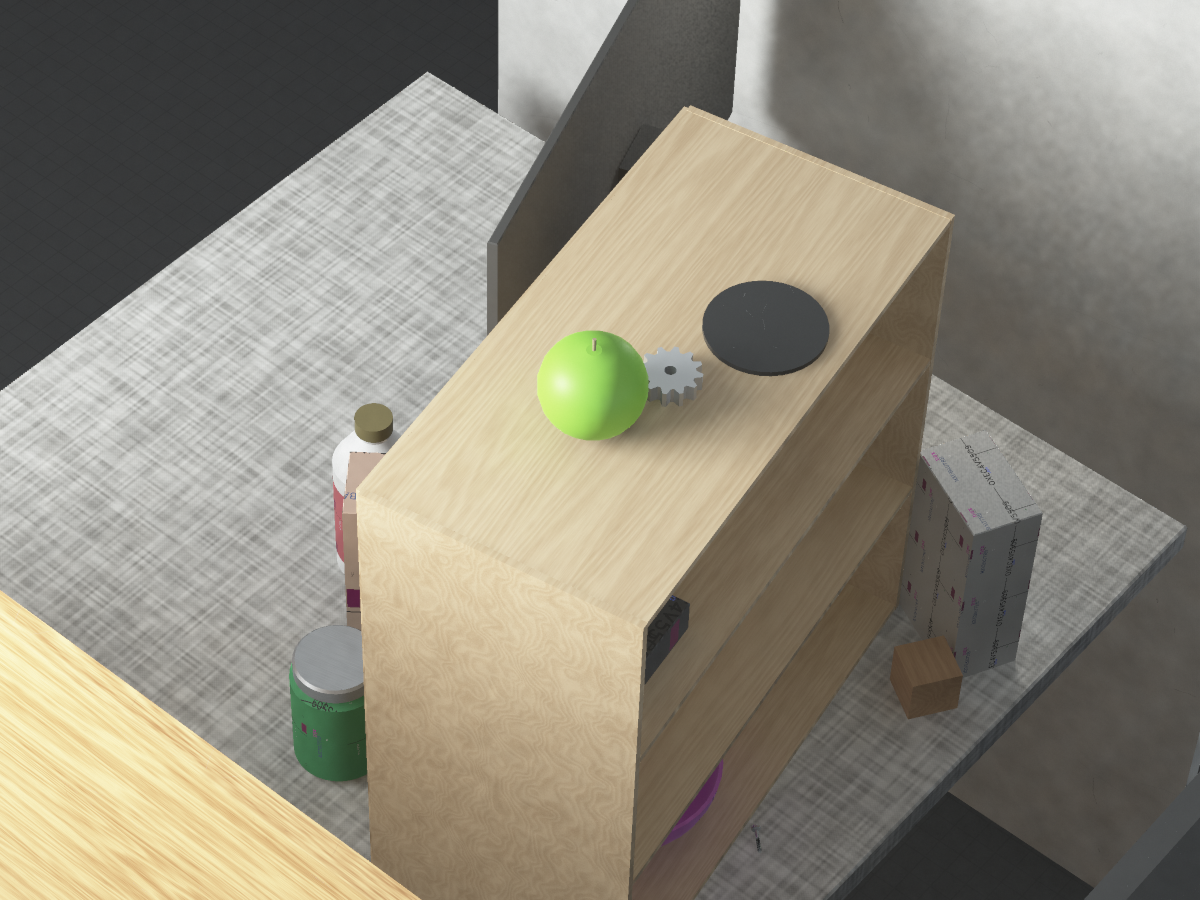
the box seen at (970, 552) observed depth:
258 cm
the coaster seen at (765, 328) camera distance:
234 cm
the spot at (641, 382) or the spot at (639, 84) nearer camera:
The spot at (641, 382)
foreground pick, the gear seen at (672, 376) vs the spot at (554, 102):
The gear seen at (672, 376)
